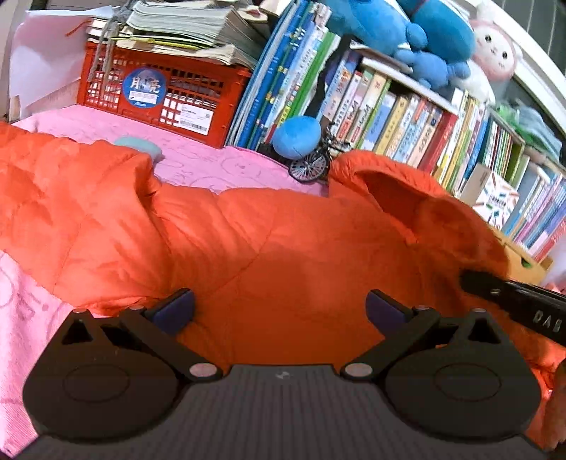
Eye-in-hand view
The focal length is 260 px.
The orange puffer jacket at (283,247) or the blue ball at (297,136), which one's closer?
the orange puffer jacket

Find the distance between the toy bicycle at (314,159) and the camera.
roughly 41.7 centimeters

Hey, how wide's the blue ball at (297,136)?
roughly 8.1 centimeters

